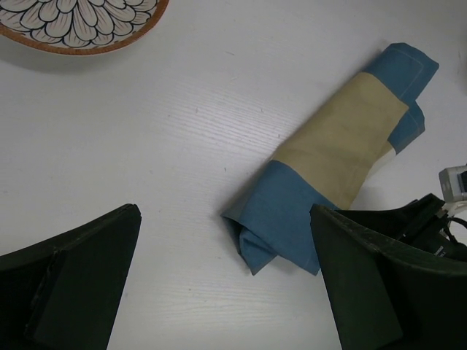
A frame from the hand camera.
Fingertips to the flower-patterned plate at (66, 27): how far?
Around 273 millimeters, I'd say.
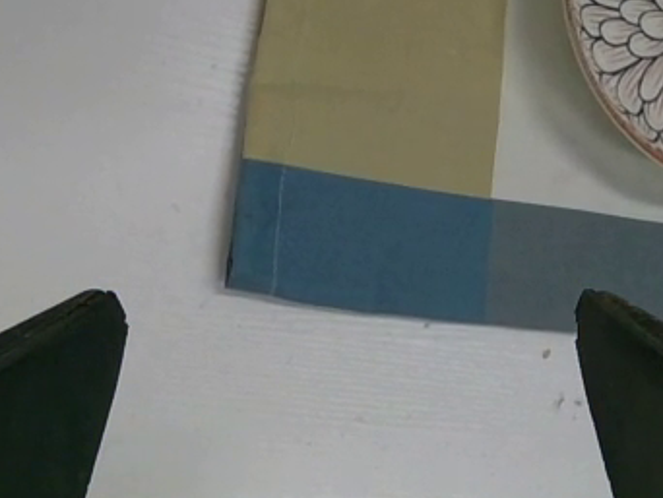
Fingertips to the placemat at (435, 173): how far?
Around 239 millimeters, I'd say.
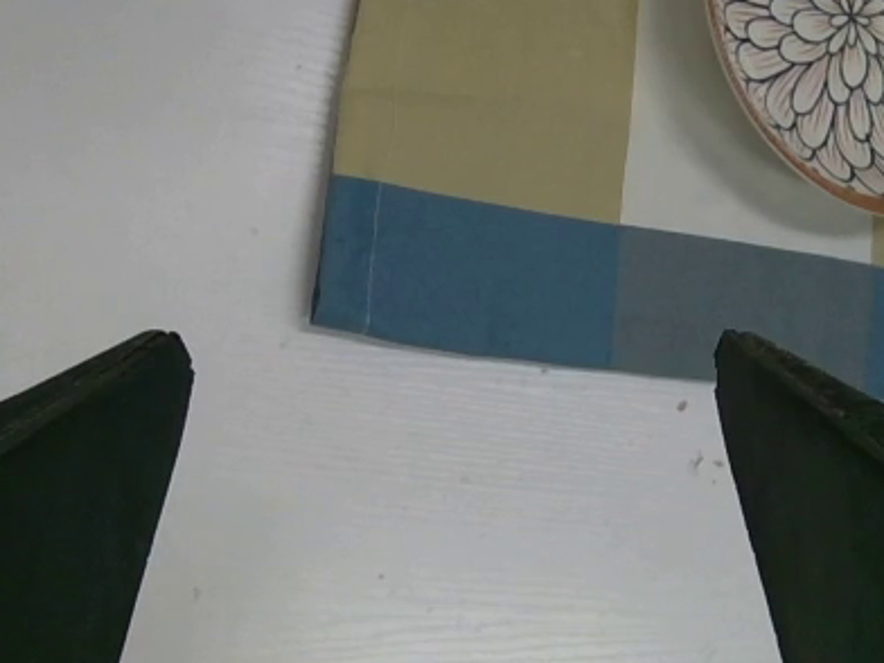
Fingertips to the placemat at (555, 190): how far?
Around 240 millimeters, I'd say.
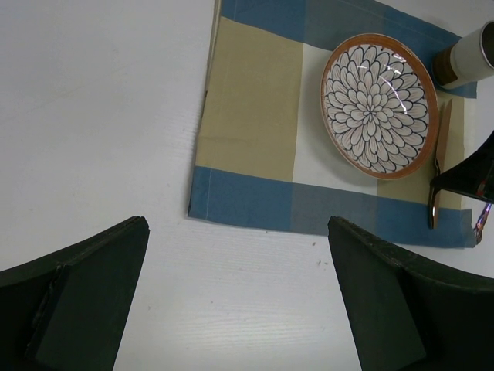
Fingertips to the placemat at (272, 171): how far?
Around 245 millimeters, I'd say.
